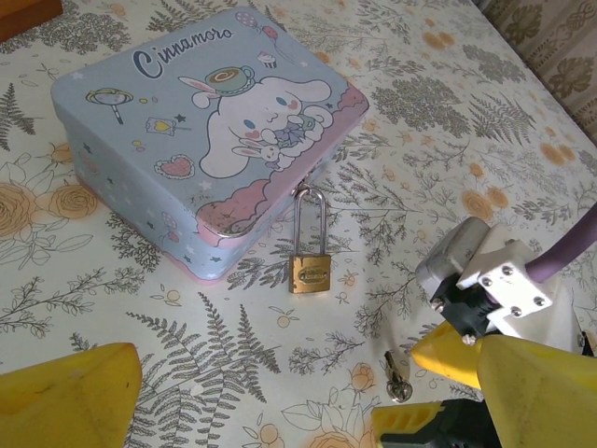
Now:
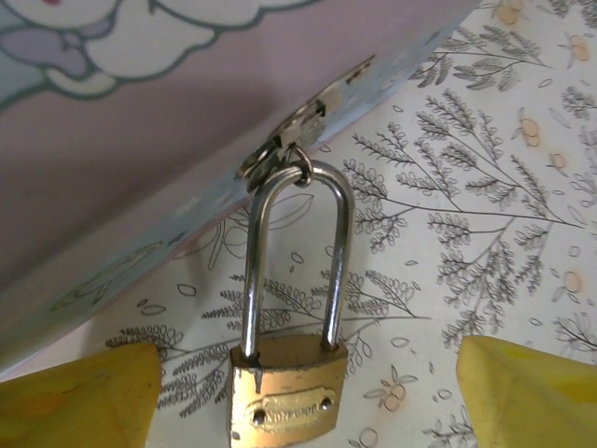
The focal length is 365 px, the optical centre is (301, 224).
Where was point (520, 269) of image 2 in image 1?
[396, 230]
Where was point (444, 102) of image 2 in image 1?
[348, 166]
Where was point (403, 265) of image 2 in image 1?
[343, 231]
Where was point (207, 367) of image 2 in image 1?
[276, 271]
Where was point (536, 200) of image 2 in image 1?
[398, 202]
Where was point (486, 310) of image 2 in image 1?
[383, 247]
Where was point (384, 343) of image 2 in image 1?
[342, 261]
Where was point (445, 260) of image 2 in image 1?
[361, 229]
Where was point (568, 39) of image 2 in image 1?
[400, 133]
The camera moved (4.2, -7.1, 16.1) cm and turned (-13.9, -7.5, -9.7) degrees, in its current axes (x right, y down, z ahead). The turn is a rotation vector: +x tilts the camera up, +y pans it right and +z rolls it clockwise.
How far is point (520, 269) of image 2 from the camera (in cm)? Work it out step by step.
Same point in image 1: (396, 230)
Lens distortion: small
Without the rotation = (396, 230) rotated by (13.9, 7.5, 9.7) degrees = (457, 160)
Shift in y = 160 − 269 = -109 px
Pixels from centre = 160 − 224 = -64 px
Depth = (focal length × move down − pixels from centre × move ahead) ÷ shift = (365 × (-7.1) − (-64) × 16.1) ÷ (-109) = (-2591.5 − (-1030.4)) ÷ (-109) = -1561.1 ÷ (-109) = 14.3 cm
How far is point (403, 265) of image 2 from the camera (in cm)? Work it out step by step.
Same point in image 1: (343, 231)
Lens distortion: small
Without the rotation = (343, 231) rotated by (13.9, 7.5, 9.7) degrees = (400, 152)
Shift in y = 152 − 265 = -113 px
Pixels from centre = 152 − 224 = -72 px
Depth = (focal length × move down − pixels from centre × move ahead) ÷ shift = (365 × (-7.1) − (-72) × 16.1) ÷ (-113) = (-2591.5 − (-1159.2)) ÷ (-113) = -1432.3 ÷ (-113) = 12.7 cm
